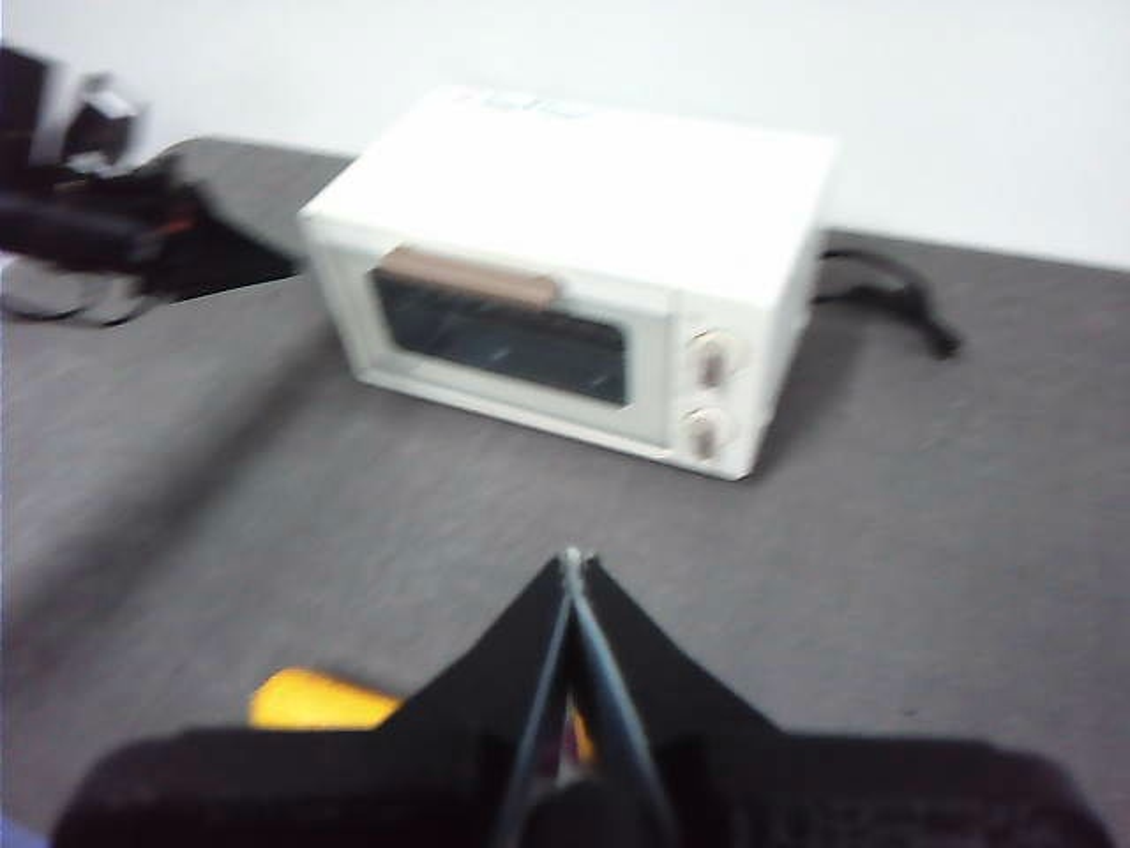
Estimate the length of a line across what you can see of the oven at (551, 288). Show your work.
Real size ≈ 27.8 cm
Edge pixels: (531, 426), (579, 104)
Size in pixels = sqrt((579 - 531)^2 + (426 - 104)^2) = 326 px
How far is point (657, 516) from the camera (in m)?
0.642
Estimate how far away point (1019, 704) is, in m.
0.525
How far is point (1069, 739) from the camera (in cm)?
50.7
